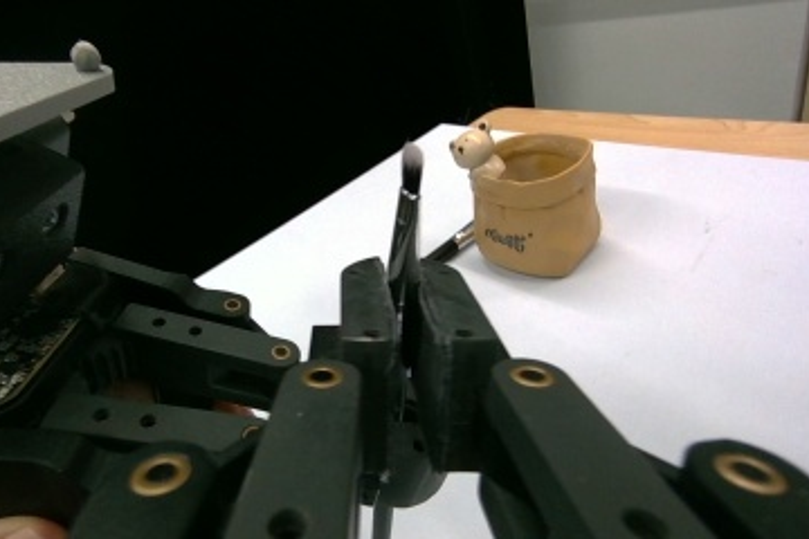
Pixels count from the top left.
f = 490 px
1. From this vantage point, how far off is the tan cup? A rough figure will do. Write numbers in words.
thirty centimetres
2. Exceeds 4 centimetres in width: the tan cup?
yes
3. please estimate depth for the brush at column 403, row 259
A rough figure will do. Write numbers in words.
ten centimetres
